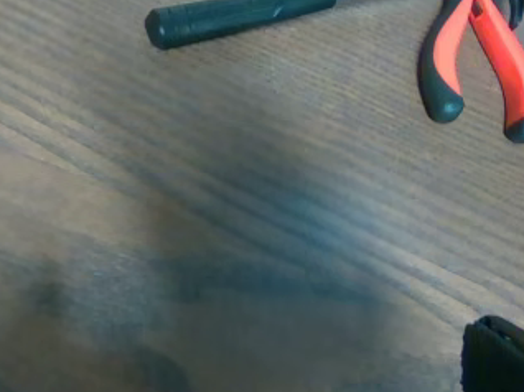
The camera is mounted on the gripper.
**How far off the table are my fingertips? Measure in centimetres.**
7.9 cm.

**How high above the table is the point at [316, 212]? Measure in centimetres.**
0.0 cm.

